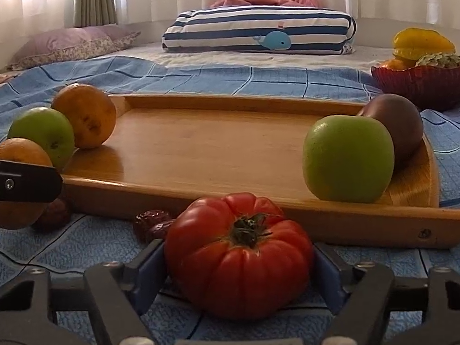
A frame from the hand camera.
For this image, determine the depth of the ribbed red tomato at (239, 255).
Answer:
Looks like 12.0 centimetres.
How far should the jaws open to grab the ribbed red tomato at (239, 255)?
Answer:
Looks like 5.5 centimetres.
